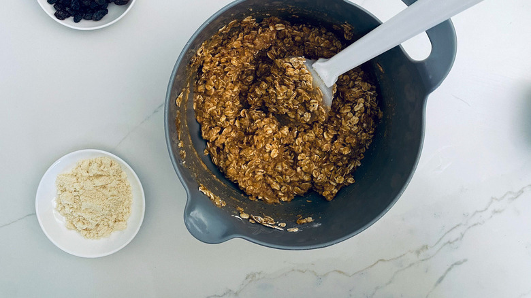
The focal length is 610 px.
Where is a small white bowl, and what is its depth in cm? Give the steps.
Position in the image: (58, 221)
Edge pixels: (37, 190), (136, 232)
Size in the image = sqrt((136 - 37)^2 + (232 - 190)^2) = 108 px
True size: about 10.4 cm
Depth = focal length * true size / size in the image = 610 * 10.4 / 108 = 58.7 cm
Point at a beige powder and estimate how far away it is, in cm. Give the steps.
Position in the image: (94, 197)
Edge pixels: (91, 159), (99, 238)
Size in the image = sqrt((99 - 91)^2 + (238 - 159)^2) = 79 px
True size: about 7.6 cm
Depth = focal length * true size / size in the image = 610 * 7.6 / 79 = 58.7 cm
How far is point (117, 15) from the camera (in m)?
0.587
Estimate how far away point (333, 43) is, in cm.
54.5
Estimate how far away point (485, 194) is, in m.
0.609
